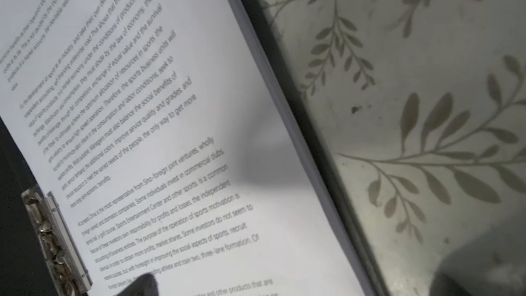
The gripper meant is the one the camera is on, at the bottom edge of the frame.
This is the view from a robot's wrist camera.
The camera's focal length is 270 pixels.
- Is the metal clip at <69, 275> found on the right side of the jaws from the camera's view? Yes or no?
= no
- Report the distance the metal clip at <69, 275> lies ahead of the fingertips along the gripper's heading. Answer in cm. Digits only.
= 8.2
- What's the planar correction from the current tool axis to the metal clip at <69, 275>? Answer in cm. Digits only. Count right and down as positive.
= -17.1, 9.7
